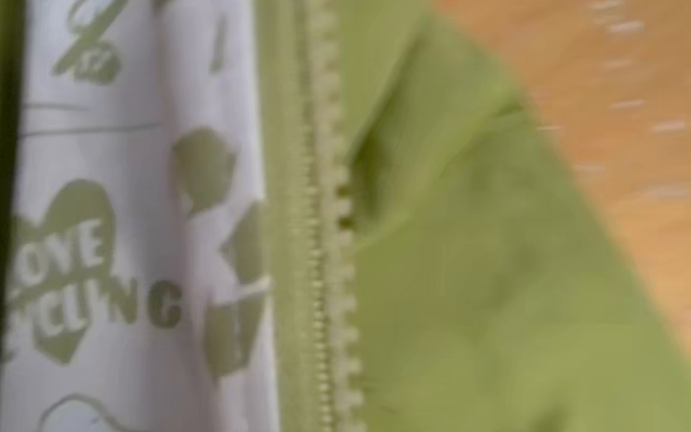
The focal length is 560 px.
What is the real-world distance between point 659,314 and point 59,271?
0.184 metres

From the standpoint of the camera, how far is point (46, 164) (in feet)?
0.380

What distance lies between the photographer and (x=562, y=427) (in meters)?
0.170

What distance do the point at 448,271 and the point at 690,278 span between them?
0.269 ft

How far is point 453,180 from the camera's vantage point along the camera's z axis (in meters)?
0.198

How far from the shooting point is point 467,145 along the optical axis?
7.94 inches

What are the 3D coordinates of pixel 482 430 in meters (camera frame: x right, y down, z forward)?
(0.042, 0.062, 0.169)

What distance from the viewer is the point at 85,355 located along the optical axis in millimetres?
101

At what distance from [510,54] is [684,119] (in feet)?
0.205

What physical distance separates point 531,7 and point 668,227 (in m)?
0.085

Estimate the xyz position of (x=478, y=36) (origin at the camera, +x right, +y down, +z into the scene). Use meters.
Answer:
(0.045, -0.056, 0.216)

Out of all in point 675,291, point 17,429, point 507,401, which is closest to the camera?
point 17,429

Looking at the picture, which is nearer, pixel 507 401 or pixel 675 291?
pixel 507 401

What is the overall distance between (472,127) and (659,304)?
0.083 meters

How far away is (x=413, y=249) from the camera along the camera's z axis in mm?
189

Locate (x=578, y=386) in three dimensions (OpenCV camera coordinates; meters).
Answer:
(0.071, 0.050, 0.175)

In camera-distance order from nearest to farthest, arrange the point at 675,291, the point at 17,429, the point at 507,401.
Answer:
1. the point at 17,429
2. the point at 507,401
3. the point at 675,291

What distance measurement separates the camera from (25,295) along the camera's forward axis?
0.357 ft

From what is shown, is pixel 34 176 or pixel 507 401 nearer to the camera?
pixel 34 176

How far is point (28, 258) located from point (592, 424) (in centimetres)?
16.3

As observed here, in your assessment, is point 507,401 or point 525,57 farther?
point 525,57

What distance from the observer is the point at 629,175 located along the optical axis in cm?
20.7

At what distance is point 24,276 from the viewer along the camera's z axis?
11.1 centimetres
